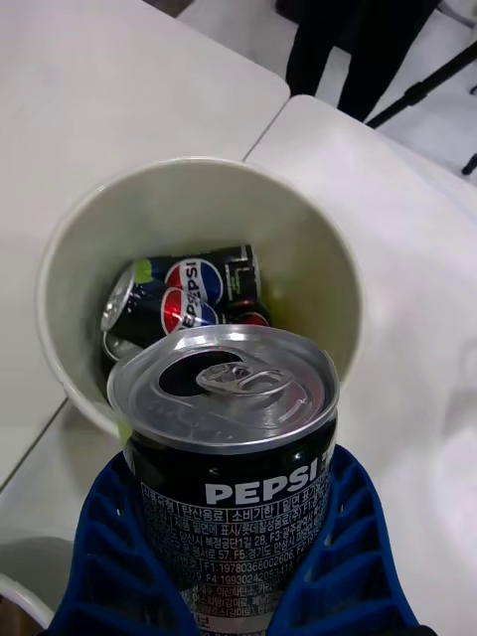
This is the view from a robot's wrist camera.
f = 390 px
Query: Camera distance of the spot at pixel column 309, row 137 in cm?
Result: 61.4
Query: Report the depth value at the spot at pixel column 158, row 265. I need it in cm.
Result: 32.5
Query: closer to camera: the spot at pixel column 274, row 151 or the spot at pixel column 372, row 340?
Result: spot at pixel column 372, row 340
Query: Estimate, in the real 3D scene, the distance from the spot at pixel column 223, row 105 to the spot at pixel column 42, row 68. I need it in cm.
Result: 27.3
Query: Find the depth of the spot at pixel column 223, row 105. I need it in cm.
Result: 60.8
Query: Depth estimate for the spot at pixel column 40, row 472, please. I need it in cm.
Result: 39.1
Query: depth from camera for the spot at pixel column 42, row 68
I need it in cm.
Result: 57.6
